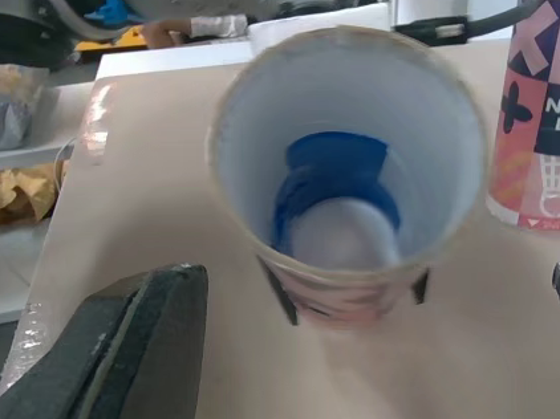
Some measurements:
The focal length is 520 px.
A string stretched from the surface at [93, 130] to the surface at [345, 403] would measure 35.2 cm.
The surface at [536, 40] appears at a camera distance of 26.2 cm.
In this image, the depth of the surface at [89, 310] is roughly 7.3 cm.
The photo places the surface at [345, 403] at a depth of 21.1 cm.
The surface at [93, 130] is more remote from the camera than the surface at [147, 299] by 39.5 cm.
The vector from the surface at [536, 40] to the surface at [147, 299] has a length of 26.1 cm.
